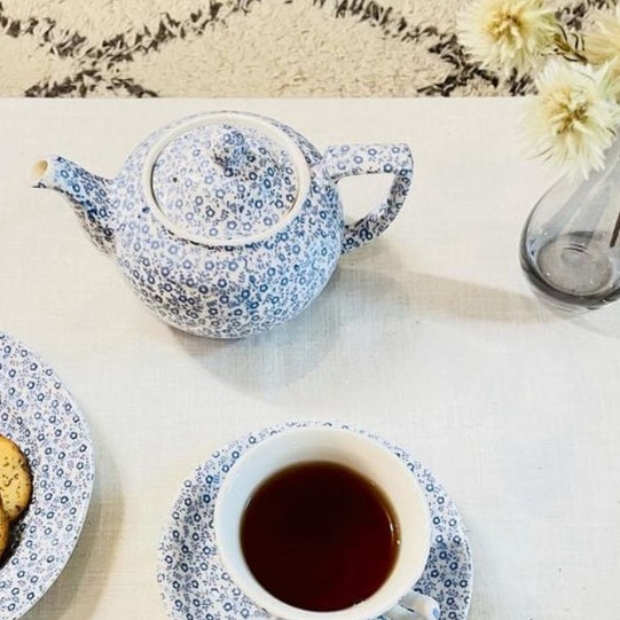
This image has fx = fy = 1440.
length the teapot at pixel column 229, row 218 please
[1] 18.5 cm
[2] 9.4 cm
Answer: [1] 18.5 cm
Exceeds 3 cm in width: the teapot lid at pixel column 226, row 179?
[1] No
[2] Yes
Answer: [2] Yes
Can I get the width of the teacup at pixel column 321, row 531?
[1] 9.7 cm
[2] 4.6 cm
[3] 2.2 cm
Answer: [1] 9.7 cm
